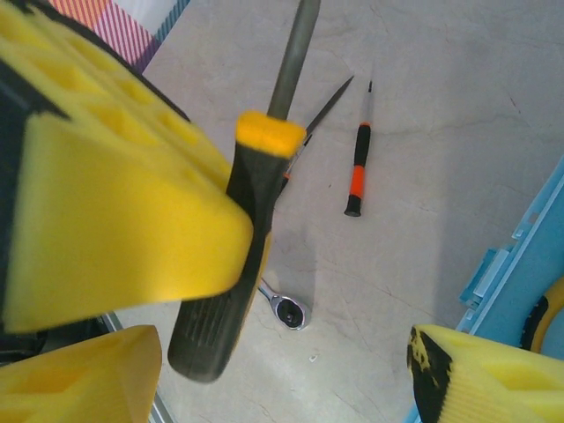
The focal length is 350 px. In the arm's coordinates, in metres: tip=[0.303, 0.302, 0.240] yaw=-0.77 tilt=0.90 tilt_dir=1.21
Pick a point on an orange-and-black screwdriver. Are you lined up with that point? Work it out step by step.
Orange-and-black screwdriver: at (356, 166)
Where the gripper would land if lowered vertically: (283, 343)
Offset right in the picture ≈ -0.026 m (as if seen from straight overhead; perspective puts the point's pixel right of the landing spot)
Offset up in the picture ≈ 0.155 m
Picture right, in the arm's axes = (cos(yaw), sin(yaw)) = (cos(-0.77), sin(-0.77)) = (0.718, -0.696)
Picture up, in the arm's axes = (-sin(yaw), cos(yaw)) = (0.696, 0.718)
Move = offset right × picture right + offset up × picture up = -0.026 × (0.718, -0.696) + 0.155 × (0.696, 0.718) = (0.089, 0.129) m
Target = tip + move = (0.303, 0.302) + (0.089, 0.129) = (0.392, 0.431) m
Distance to move = √(0.089² + 0.129²) = 0.157 m
Lined up (within 0.02 m)? 0.157 ≥ 0.02, so no
